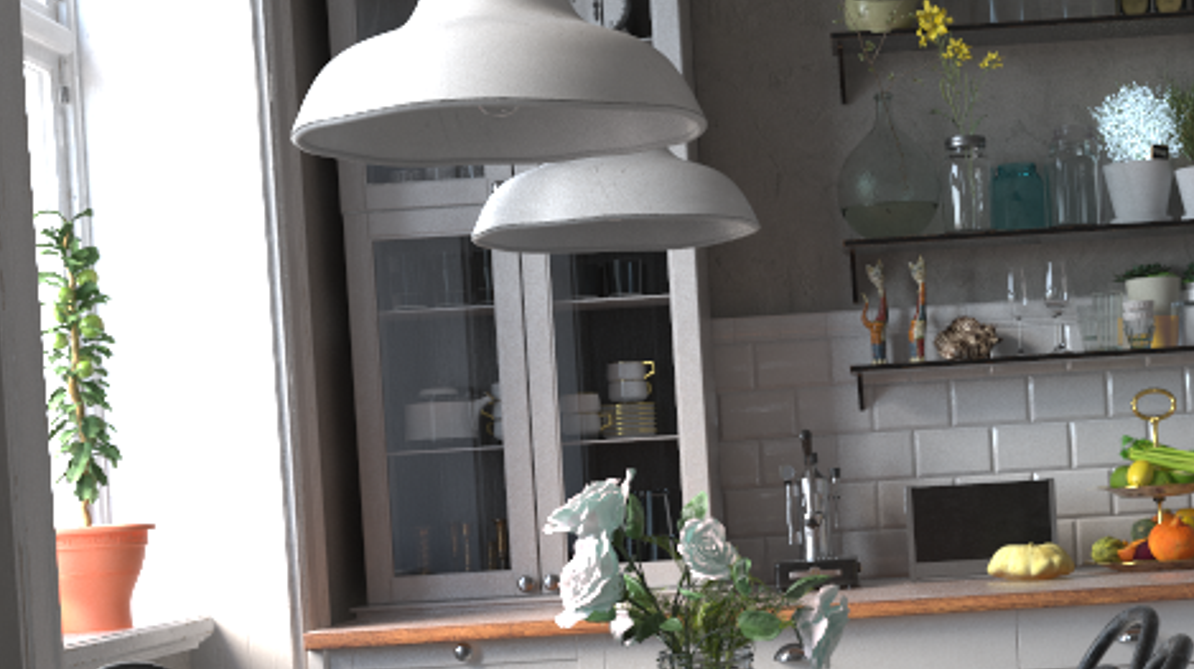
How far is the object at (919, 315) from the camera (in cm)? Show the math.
Edge pixels: (919, 255), (917, 362)
Actual span ≈ 25.8 cm
Span in the image = √((919 - 917)² + (362 - 255)²) = 107 px
Focal length ≈ 2250 px
Distance = focal length × actual span / span in the image = 2250 × 25.8 / 107 = 542.5 cm
